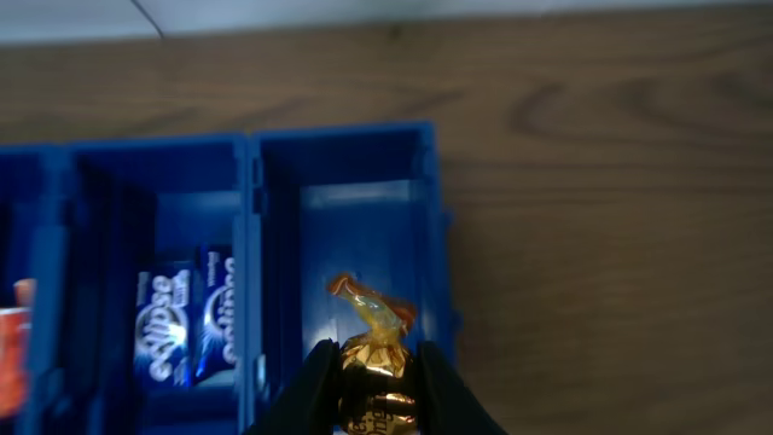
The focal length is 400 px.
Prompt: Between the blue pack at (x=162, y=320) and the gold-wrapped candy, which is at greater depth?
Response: The blue pack.

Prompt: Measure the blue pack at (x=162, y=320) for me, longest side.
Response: ~73 mm.

